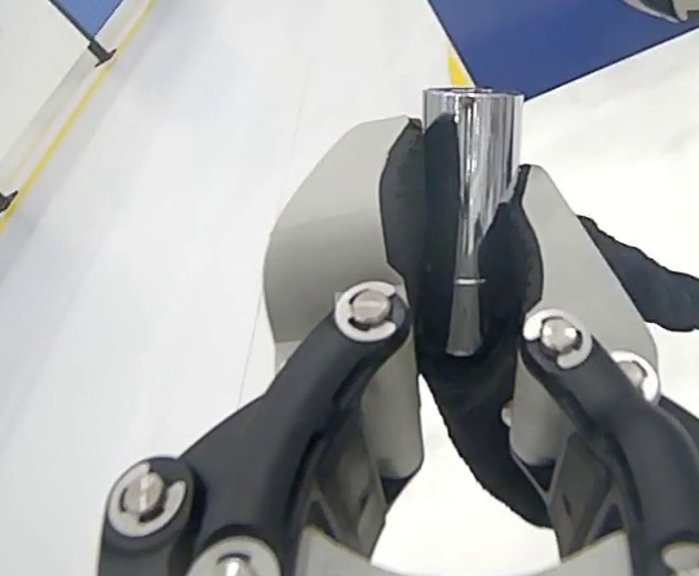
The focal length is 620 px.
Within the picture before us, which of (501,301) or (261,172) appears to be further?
(261,172)

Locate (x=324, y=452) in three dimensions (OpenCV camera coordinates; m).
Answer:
(-0.003, 0.019, 0.077)

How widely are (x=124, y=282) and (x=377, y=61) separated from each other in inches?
46.46

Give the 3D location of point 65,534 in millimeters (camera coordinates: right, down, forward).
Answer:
(-654, 566, 1664)

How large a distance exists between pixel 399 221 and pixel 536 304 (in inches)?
1.11

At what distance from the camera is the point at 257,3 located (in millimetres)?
3459

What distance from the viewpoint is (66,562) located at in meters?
1.60

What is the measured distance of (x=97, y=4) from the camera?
4.44m

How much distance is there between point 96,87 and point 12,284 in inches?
71.01

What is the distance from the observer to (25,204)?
3.32 meters

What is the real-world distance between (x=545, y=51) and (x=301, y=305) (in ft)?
2.28

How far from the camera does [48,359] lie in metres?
2.23

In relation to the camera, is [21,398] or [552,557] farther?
[21,398]

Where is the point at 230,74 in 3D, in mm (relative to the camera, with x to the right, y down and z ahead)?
(-576, -1018, 2978)

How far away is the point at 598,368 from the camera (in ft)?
0.27

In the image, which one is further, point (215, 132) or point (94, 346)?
point (215, 132)

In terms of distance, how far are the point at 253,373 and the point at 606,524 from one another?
1.57m

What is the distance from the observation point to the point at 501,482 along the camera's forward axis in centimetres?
11.6

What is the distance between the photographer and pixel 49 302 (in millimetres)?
2481

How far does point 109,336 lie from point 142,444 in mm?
522

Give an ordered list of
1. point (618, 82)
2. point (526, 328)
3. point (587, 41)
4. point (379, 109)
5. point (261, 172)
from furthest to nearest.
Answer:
point (261, 172), point (379, 109), point (587, 41), point (618, 82), point (526, 328)

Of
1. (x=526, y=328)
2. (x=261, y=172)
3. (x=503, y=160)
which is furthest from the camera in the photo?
(x=261, y=172)

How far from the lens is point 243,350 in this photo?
168.6 centimetres
